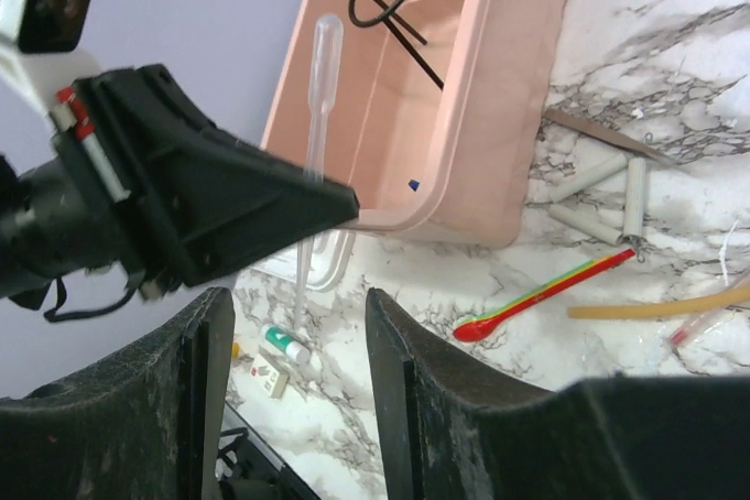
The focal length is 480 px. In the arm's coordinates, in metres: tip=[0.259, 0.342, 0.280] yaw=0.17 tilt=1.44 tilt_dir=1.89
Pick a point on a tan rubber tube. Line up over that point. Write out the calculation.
Tan rubber tube: pixel (731, 296)
Where the gripper would land: (616, 398)
Offset right in the picture ~ 0.077 m
Offset up in the picture ~ 0.043 m
Picture right, in the arm's axes = (cos(yaw), sin(yaw)) = (cos(0.17), sin(0.17)) = (0.986, 0.169)
Picture up, in the arm's axes = (-sin(yaw), cos(yaw)) = (-0.169, 0.986)
Move = offset right * picture right + offset up * picture up = 0.077 * (0.986, 0.169) + 0.043 * (-0.169, 0.986) = (0.069, 0.055) m
New position = tip + move = (0.259, 0.342) + (0.069, 0.055) = (0.328, 0.397) m
Length of the move = sqrt(0.069**2 + 0.055**2) = 0.088 m
Lined up before moving (within 0.02 m)? 0.088 >= 0.02, so no
